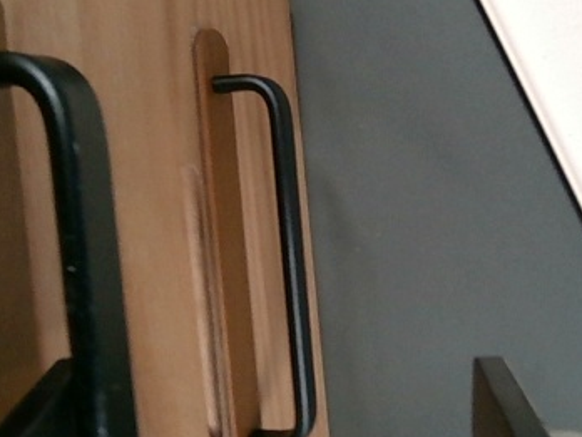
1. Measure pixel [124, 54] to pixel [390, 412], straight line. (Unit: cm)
approx. 30.1 cm
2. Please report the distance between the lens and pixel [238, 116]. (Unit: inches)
approx. 11.7 in
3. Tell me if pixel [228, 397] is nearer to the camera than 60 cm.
yep
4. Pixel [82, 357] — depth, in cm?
approx. 13.5 cm
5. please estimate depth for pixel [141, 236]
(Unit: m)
approx. 0.221 m
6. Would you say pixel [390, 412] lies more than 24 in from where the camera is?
nope
